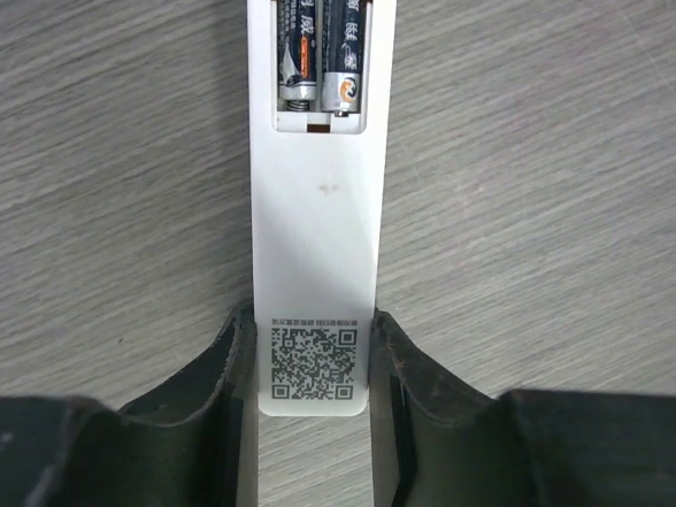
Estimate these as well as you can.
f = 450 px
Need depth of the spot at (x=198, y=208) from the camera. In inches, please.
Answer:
5.4
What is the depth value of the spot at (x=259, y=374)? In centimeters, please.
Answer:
13.1
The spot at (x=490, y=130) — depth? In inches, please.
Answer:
5.7
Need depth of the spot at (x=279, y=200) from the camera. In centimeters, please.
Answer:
11.8
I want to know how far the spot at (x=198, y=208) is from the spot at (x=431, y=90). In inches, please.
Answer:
3.1
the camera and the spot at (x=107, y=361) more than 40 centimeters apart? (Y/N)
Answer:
N
